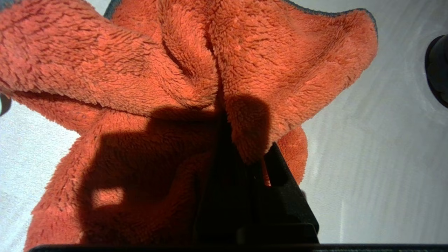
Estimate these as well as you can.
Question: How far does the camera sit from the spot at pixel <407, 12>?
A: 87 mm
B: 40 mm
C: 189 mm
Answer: C

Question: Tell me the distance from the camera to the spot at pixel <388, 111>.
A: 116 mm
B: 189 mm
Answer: B

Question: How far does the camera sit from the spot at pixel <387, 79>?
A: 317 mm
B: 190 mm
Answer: B

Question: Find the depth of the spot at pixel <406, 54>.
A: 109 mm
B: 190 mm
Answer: B

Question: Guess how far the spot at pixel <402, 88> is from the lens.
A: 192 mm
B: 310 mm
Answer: A

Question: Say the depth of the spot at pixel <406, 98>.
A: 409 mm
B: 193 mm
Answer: B

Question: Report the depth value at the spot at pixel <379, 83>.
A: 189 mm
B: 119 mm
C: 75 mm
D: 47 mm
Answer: A

